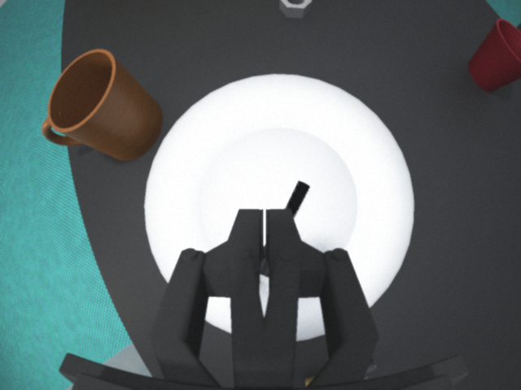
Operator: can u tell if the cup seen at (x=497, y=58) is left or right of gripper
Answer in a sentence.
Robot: To reach the cup seen at (x=497, y=58), the hand has to go right.
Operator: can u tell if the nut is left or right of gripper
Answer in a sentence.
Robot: To reach the nut, the hand has to go right.
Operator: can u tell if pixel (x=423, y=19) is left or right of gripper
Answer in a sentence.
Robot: To reach pixel (x=423, y=19), the hand has to go right.
